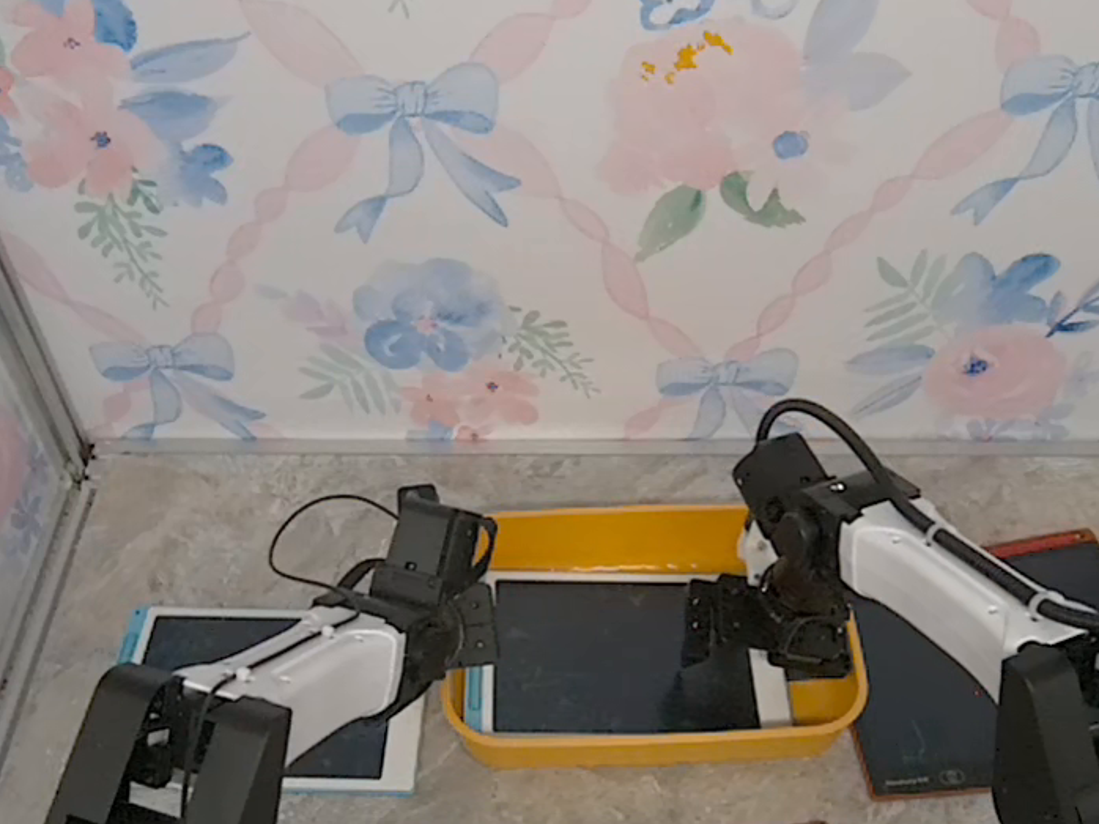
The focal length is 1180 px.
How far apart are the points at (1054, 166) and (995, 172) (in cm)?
4.9
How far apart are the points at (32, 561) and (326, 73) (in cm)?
58.1
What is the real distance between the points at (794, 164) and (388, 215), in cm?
36.2
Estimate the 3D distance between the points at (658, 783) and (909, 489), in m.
0.341
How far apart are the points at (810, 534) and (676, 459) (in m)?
0.433
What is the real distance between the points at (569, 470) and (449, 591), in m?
0.414
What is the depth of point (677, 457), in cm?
122.6
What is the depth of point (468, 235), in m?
1.067
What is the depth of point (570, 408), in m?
1.232
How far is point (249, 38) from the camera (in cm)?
93.3
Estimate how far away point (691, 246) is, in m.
1.084
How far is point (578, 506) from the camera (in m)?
1.179
